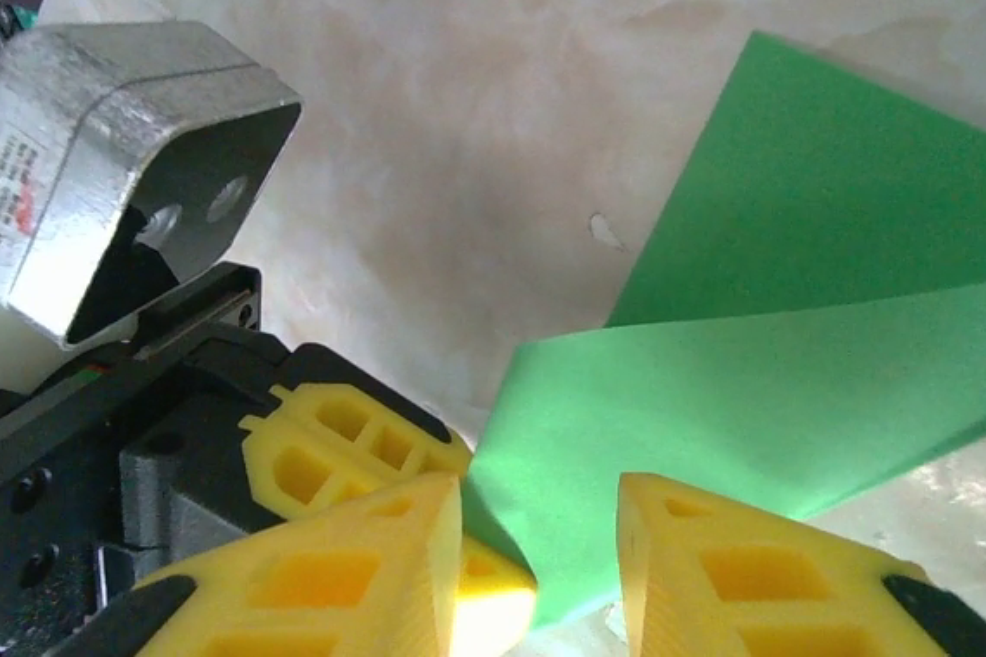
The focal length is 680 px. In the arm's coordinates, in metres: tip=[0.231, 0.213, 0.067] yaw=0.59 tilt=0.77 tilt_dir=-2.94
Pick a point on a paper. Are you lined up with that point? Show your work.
Paper: at (813, 344)
Going straight down, the gripper lands at: (678, 421)
Error right in the image: about 0.018 m
Error up in the image: about 0.014 m
Image right, in the arm's axes = (cos(yaw), sin(yaw)) = (cos(0.59), sin(0.59)) = (0.831, 0.556)
Image up, in the arm's axes = (-sin(yaw), cos(yaw)) = (-0.556, 0.831)
Move = error right * image right + error up * image up = 0.018 * (0.831, 0.556) + 0.014 * (-0.556, 0.831) = (0.007, 0.022) m
Goal = tip + move = (0.231, 0.213) + (0.007, 0.022) = (0.238, 0.235) m
Distance to move = sqrt(0.007^2 + 0.022^2) = 0.023 m
Lined up (within 0.02 m)? 0.023 >= 0.02, so no
